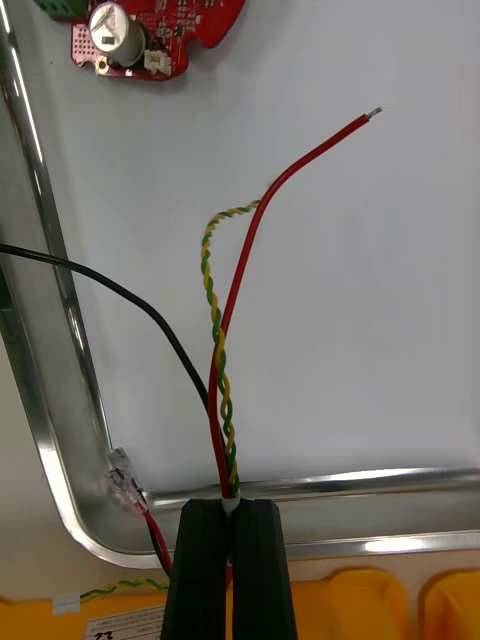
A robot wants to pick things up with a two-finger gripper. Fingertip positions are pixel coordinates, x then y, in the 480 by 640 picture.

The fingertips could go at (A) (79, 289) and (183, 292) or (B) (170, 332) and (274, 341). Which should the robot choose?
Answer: B

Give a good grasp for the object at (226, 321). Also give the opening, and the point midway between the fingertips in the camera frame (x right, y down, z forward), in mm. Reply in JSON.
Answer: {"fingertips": [[189, 333], [254, 341]], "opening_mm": 27, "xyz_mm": [-4, 7, 165]}

